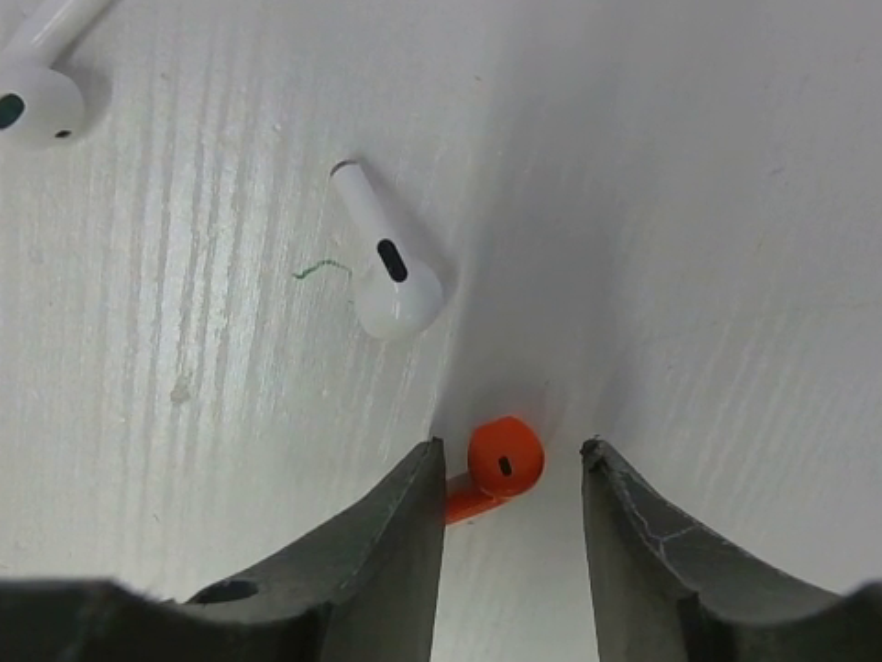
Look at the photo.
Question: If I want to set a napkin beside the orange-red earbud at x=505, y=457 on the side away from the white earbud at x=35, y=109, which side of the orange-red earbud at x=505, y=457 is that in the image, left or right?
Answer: right

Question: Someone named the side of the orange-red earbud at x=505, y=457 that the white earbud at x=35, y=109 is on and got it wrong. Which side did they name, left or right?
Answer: right

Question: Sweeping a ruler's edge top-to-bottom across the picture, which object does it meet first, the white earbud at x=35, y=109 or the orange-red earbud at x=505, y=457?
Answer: the white earbud

